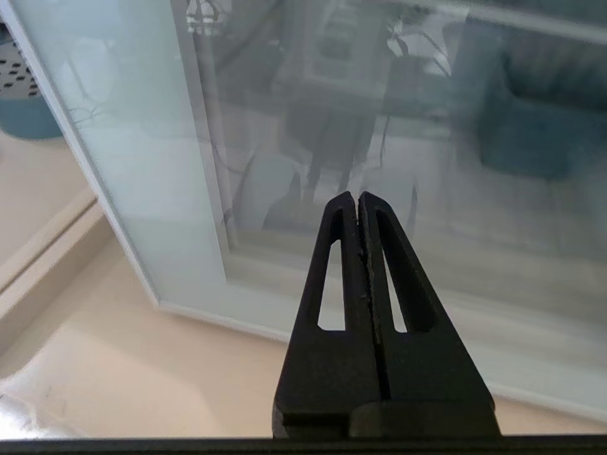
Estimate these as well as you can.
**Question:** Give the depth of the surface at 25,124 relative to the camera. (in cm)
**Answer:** The camera is 41.9 cm from the surface at 25,124.

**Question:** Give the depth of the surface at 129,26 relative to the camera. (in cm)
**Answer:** The camera is 15.1 cm from the surface at 129,26.

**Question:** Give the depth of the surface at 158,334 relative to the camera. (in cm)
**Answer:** The camera is 31.5 cm from the surface at 158,334.

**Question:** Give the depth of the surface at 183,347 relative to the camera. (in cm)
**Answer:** The camera is 30.9 cm from the surface at 183,347.

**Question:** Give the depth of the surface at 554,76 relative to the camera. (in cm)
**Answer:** The camera is 30.3 cm from the surface at 554,76.

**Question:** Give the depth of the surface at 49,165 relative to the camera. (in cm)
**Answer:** The camera is 41.8 cm from the surface at 49,165.

